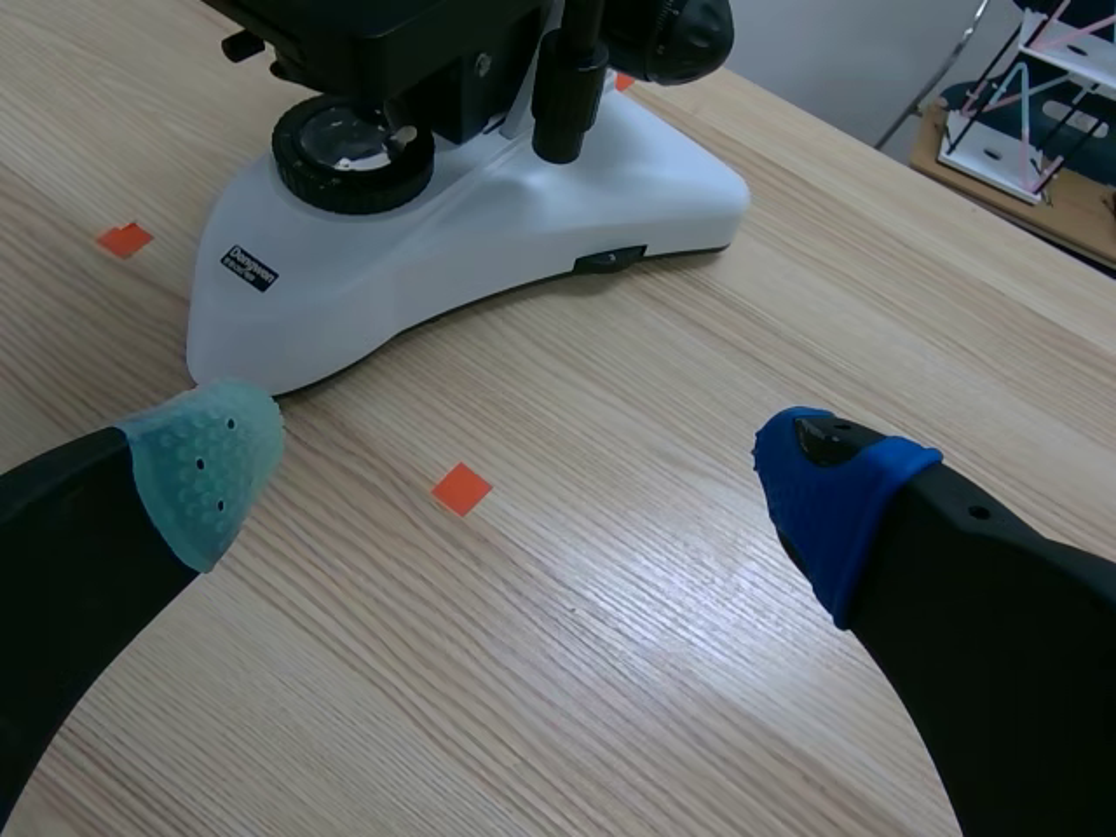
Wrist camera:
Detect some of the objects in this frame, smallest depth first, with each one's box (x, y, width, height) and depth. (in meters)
1. white microscope: [187, 0, 563, 394]; 0.301 m
2. orange tape square: [432, 464, 60, 52]; 0.305 m
3. orange tape square: [98, 223, 55, 35]; 0.336 m
4. white rack: [938, 0, 178, 204]; 1.046 m

